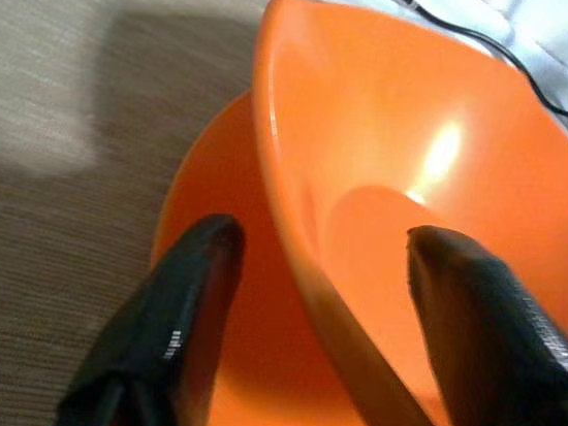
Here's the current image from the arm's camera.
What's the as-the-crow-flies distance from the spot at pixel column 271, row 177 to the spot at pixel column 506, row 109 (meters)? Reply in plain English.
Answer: The spot at pixel column 271, row 177 and the spot at pixel column 506, row 109 are 0.165 m apart.
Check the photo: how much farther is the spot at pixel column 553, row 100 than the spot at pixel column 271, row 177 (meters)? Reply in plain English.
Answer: The spot at pixel column 553, row 100 is farther from the camera than the spot at pixel column 271, row 177 by 0.364 m.
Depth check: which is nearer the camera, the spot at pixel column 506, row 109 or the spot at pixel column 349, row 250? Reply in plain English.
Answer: Comparing how far the spot at pixel column 506, row 109 and the spot at pixel column 349, row 250 are from the camera, the nearer is the spot at pixel column 349, row 250.
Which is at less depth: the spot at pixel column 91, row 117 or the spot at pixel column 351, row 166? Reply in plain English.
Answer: Of the spot at pixel column 91, row 117 and the spot at pixel column 351, row 166, the lower depth value goes to the spot at pixel column 91, row 117.
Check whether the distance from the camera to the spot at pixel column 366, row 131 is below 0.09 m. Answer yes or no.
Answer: No
